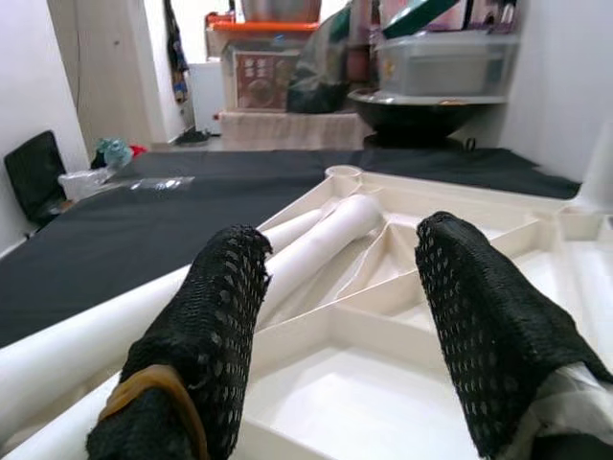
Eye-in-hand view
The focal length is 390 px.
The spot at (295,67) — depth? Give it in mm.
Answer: 1093 mm.
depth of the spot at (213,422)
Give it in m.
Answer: 0.063 m.
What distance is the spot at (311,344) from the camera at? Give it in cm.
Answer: 23.5 cm.
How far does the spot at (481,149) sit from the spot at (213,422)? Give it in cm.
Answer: 84.0 cm.
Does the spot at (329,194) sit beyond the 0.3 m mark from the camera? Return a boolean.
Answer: True
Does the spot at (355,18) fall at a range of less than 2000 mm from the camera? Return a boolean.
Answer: True
